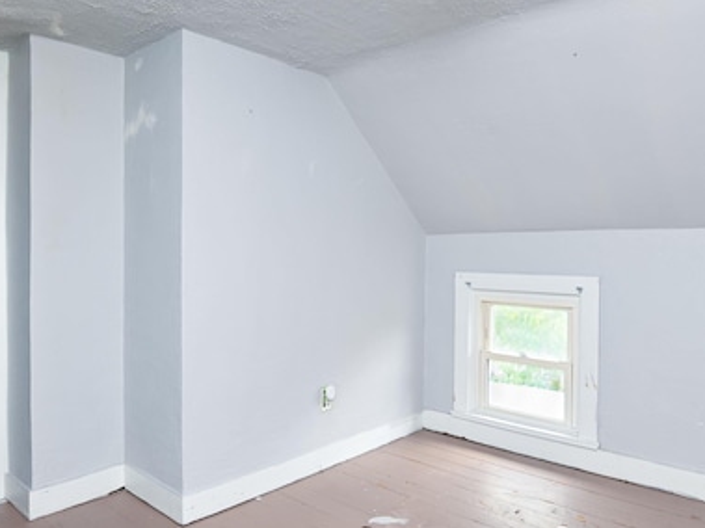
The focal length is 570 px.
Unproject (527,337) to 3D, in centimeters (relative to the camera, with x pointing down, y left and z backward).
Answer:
(44, -107, -348)

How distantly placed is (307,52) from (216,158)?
70cm

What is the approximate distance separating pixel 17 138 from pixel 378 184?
1.93 meters

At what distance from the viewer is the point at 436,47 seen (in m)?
2.63

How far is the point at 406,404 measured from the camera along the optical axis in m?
3.79

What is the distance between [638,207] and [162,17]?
2.40 metres

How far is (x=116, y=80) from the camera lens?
2.88m

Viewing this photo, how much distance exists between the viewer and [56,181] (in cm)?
270

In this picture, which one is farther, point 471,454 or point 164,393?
point 471,454

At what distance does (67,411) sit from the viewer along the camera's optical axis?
2.75 m

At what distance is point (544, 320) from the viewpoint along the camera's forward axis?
134 inches

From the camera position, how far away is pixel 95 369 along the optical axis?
112 inches

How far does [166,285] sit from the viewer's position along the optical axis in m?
2.64

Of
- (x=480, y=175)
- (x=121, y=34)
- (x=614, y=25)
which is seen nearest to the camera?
(x=614, y=25)

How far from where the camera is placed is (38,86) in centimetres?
264

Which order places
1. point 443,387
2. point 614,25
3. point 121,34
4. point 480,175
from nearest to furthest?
point 614,25
point 121,34
point 480,175
point 443,387

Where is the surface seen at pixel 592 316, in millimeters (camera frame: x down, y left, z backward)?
(289, -1322, -3144)

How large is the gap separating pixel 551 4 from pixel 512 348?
6.73 feet

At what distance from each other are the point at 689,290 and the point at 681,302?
0.07 metres

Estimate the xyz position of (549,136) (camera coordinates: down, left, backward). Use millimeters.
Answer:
(-617, -956, -2752)

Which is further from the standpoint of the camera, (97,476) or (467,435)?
(467,435)

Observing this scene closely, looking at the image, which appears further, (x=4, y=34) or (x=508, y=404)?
(x=508, y=404)

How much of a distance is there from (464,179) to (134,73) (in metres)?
1.83
